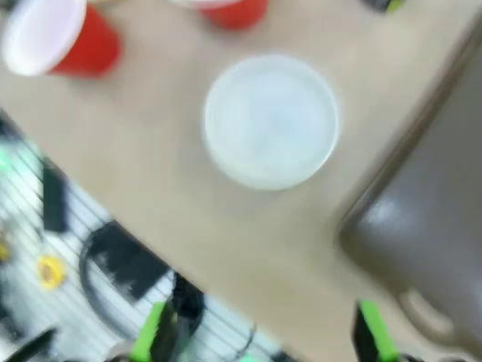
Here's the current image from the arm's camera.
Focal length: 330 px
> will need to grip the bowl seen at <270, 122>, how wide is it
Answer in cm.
13.3 cm
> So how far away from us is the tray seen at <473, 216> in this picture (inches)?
11.3 in
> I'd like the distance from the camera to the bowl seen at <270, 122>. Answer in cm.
30.7 cm
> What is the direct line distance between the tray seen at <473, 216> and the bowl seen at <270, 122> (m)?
0.229 m
